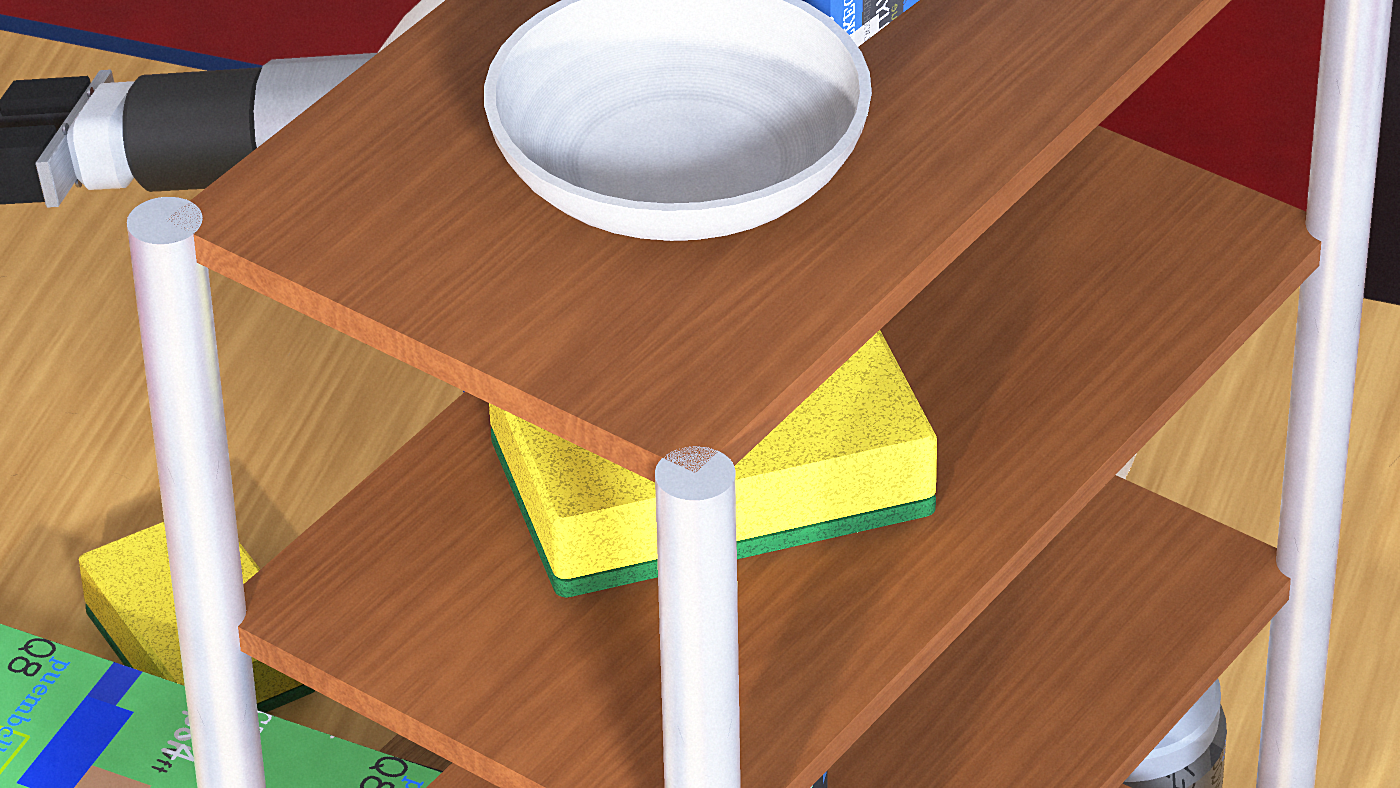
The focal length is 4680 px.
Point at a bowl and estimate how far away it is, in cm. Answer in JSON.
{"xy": [677, 111], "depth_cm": 122.6}
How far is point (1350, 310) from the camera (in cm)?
142.4
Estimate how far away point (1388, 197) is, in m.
3.053
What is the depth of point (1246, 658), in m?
1.882
